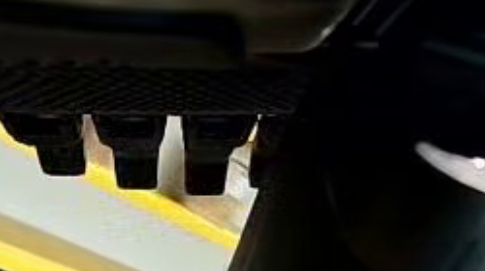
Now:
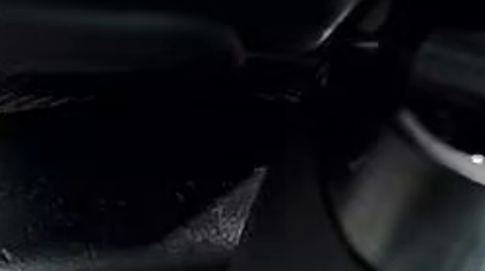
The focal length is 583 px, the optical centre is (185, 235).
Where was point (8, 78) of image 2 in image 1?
on the gripper
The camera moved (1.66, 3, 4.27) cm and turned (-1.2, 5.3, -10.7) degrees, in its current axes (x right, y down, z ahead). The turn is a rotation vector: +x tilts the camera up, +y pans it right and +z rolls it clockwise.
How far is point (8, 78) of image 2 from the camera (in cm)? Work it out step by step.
Same point in image 1: it moves with the camera, so can't triangulate
Estimated depth ≈ 7.6 cm
